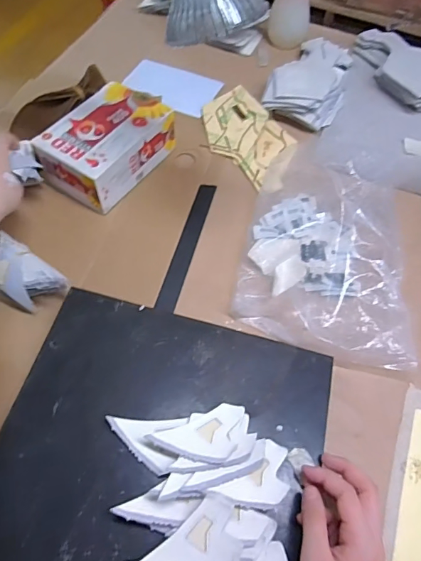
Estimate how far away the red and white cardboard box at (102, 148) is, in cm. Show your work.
Opposite edges: (59, 190), (159, 97)
Real span ≈ 18.6 cm
Span in pixels = √((159 − 59)² + (190 − 97)²) = 137 px
Focal length ≈ 440 px
Depth = focal length × real span ÷ span in pixels = 440 × 18.6 ÷ 137 = 59.7 cm
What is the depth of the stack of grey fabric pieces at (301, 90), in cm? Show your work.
Opposite edges: (329, 41), (291, 120)
Real span ≈ 14.2 cm
Span in pixels = √((329 − 291)² + (120 − 41)²) = 88 px
Depth = focal length × real span ÷ span in pixels = 440 × 14.2 ÷ 88 = 71.0 cm
